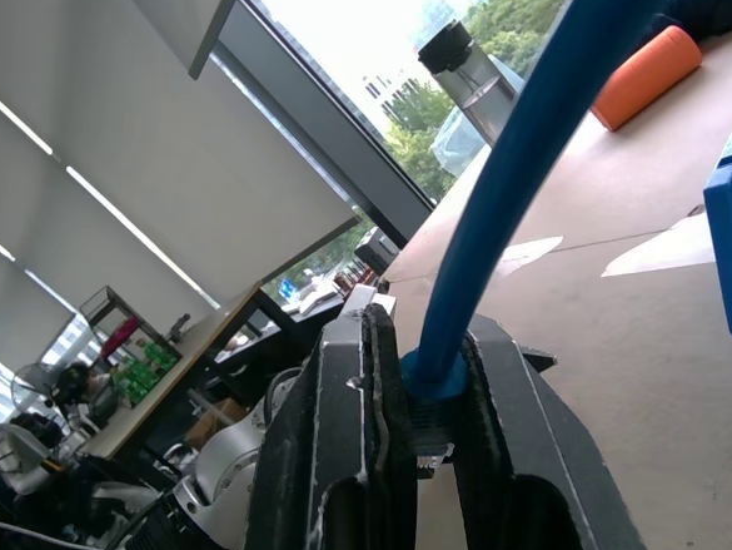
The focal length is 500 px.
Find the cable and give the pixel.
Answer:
[524, 160]

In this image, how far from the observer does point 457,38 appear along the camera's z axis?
58.3cm

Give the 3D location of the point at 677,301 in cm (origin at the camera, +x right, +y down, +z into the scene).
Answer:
(16.7, 1.4, 26.7)

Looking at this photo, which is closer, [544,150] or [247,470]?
[544,150]

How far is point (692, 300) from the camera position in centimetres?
25.8

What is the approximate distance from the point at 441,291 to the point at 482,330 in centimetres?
1.9

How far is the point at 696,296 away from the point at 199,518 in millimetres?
320

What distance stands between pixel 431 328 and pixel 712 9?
0.581 meters

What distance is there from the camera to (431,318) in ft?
0.234

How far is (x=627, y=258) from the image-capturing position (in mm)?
325

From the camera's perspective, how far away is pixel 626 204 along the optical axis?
37.4cm

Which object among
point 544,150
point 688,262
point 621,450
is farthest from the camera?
point 688,262

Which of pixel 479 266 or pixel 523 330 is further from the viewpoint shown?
pixel 523 330

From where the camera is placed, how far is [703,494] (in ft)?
0.625

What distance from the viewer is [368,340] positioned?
0.082 m

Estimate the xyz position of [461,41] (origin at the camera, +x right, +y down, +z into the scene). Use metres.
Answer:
(0.113, -0.276, 0.584)

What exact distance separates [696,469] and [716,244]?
9.0cm

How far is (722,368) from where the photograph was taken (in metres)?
0.219
